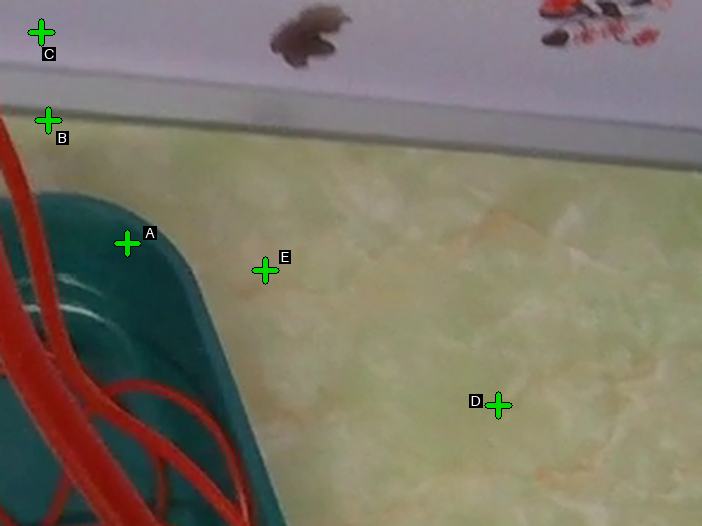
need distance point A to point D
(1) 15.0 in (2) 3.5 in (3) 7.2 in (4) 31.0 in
3

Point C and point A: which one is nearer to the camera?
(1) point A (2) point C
1

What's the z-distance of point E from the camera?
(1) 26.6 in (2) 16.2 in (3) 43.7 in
2

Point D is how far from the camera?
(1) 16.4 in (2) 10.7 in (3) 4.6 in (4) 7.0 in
1

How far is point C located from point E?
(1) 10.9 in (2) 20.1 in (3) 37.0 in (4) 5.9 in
4

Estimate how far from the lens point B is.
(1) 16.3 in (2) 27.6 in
1

